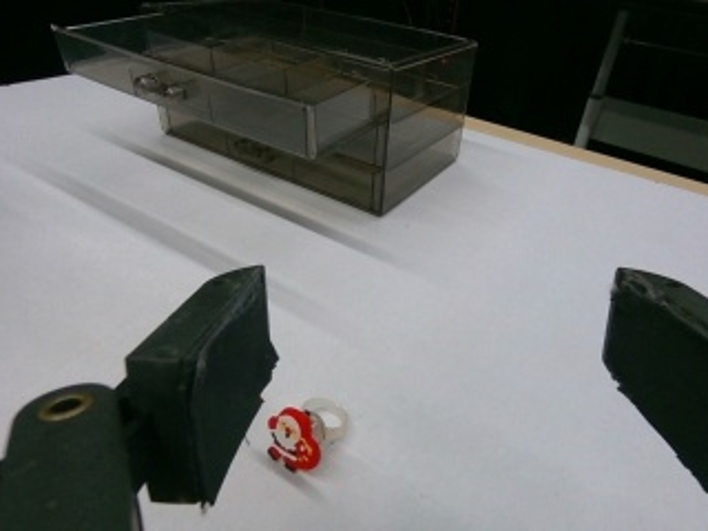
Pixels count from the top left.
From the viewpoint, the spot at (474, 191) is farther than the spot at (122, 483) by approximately 13.3 inches.
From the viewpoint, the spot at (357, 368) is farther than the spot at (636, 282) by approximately 5.8 inches.
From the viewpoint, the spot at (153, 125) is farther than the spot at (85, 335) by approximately 8.8 inches.
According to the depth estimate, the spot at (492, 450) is 7.8 inches from the camera.
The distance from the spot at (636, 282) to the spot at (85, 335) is 9.7 inches.
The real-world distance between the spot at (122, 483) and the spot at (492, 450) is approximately 7.0 inches.
